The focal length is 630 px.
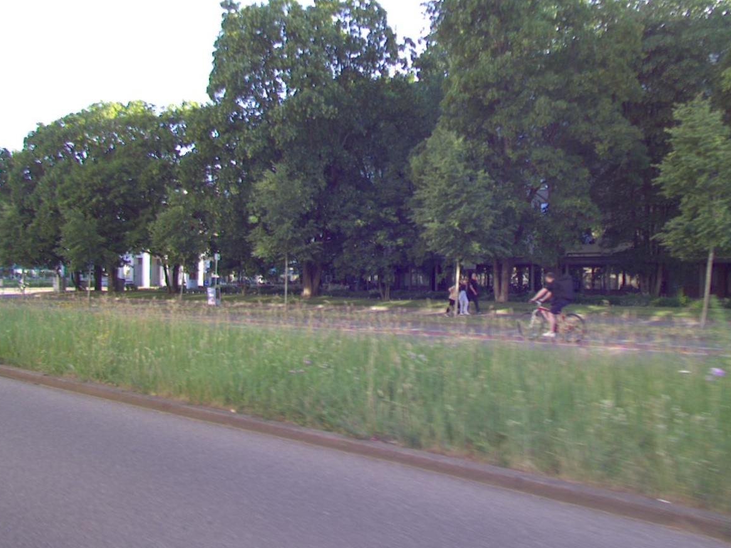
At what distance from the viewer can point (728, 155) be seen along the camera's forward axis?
18068 millimetres

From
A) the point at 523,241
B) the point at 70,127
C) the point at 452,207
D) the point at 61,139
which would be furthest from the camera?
the point at 70,127

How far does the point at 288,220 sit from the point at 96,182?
61.9ft

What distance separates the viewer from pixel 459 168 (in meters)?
23.5

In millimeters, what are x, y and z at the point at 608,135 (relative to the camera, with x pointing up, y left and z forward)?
(5905, -10669, 27085)

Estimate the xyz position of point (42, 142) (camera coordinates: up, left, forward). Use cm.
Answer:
(1012, 2550, 5017)

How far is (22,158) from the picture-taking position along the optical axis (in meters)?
52.1

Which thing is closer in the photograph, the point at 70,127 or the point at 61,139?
the point at 61,139

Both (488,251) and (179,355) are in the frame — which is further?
(488,251)

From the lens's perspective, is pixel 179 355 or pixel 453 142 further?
pixel 453 142

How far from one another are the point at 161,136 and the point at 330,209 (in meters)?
17.0

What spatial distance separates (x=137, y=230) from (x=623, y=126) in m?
36.3

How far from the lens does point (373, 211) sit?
38929mm

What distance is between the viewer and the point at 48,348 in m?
9.80

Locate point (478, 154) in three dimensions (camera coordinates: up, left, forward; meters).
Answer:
(5.17, -5.03, 27.74)

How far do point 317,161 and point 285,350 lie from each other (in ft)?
92.5

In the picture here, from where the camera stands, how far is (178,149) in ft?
148

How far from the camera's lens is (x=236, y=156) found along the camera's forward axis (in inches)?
1326

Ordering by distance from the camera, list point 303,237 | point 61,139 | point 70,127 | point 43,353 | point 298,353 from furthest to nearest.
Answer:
point 70,127, point 61,139, point 303,237, point 43,353, point 298,353

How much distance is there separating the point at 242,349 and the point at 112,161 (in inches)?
1830

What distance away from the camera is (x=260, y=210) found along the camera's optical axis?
34.2 meters

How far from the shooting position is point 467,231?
23.1 m

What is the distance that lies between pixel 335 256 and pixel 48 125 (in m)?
34.0
